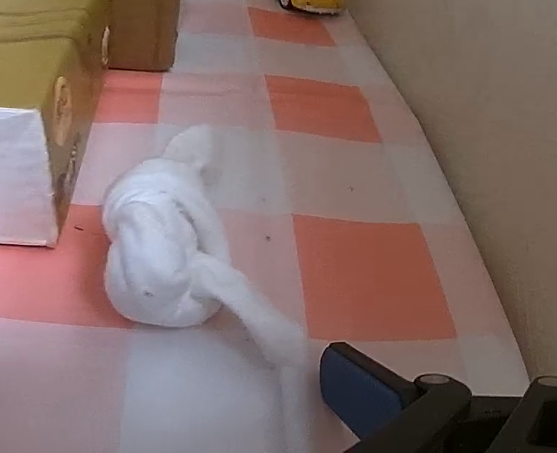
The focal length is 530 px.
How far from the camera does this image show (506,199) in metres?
0.215

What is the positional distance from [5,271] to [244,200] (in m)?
0.095

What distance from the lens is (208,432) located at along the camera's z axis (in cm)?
13.8

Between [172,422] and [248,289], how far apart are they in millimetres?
43

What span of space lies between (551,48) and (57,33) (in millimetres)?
187

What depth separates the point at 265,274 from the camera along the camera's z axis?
185 mm

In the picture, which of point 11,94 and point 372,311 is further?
point 372,311

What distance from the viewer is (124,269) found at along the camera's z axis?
0.135 m

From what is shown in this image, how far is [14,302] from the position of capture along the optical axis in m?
0.155

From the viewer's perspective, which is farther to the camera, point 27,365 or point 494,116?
point 494,116

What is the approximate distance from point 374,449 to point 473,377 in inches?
4.44

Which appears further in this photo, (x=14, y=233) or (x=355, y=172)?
(x=355, y=172)

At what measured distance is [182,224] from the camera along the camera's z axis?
149 millimetres

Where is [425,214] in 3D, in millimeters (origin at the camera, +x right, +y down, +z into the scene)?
(65, -5, 228)

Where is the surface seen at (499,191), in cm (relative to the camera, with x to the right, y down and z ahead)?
(9.7, -1.4, 22.0)

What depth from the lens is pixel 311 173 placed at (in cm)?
23.2

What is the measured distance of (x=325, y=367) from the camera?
144mm
